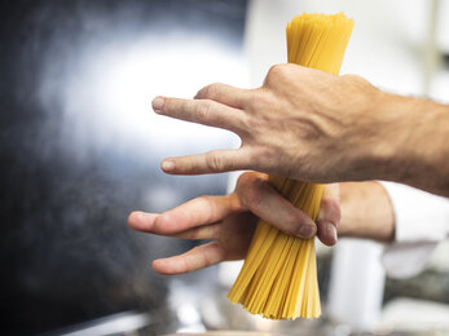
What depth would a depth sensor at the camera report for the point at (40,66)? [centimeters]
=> Around 104.3 centimeters.
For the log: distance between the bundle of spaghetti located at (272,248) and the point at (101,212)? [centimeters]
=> Around 45.4 centimeters.
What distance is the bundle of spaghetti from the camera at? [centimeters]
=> Around 80.3 centimeters.
